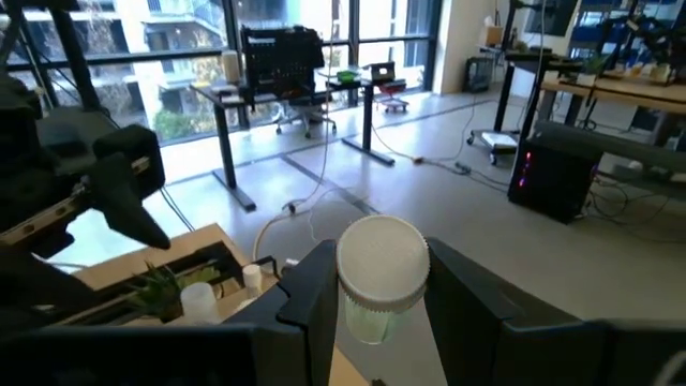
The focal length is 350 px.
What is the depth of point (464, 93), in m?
5.285
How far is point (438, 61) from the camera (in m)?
5.077
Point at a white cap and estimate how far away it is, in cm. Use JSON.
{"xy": [382, 250], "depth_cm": 9.4}
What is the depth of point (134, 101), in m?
3.087
